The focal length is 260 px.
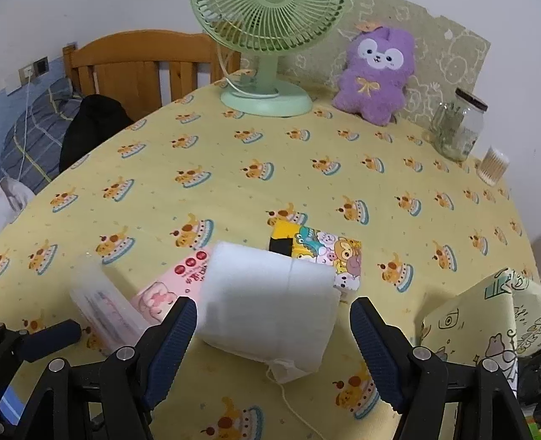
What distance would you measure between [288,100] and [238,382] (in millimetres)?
423

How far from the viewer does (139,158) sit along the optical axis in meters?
0.294

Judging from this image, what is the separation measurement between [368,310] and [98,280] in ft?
0.573

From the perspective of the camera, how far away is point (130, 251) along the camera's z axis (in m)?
0.202

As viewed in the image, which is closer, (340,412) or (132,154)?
(340,412)

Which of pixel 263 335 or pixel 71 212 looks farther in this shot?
pixel 71 212

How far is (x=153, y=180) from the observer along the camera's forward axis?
0.267 meters

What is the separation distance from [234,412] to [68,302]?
0.158 metres

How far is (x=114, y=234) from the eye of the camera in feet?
0.696

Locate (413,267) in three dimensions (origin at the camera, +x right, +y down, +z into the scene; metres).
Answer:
(0.141, 0.045, 0.222)

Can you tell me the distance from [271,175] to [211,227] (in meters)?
0.102

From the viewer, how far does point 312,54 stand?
0.508 meters

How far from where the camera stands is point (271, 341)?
0.139 m

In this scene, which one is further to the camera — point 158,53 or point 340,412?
point 158,53

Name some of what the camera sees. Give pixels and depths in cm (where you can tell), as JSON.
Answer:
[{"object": "fan", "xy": [271, 6]}, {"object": "plush", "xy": [376, 73], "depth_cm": 39.0}, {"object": "white roll", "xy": [271, 303], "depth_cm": 14.9}, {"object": "cartoon pack", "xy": [325, 253], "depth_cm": 19.3}, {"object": "jar", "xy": [458, 126], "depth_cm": 36.5}]

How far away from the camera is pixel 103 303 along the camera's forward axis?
141mm

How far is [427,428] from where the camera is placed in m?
0.038

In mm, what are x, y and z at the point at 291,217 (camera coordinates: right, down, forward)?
(20, -2, 249)
